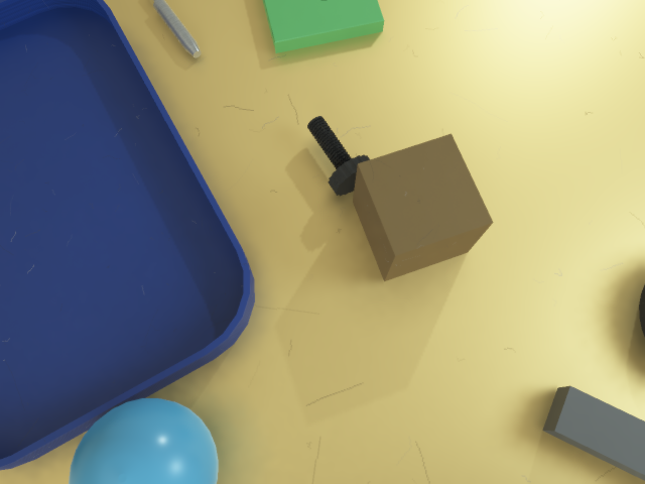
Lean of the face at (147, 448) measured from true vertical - 66°
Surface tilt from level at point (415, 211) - 0°
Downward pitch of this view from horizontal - 72°
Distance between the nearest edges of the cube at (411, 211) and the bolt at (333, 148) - 0.005 metres
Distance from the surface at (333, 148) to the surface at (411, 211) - 0.063 metres
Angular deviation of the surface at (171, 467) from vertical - 53°
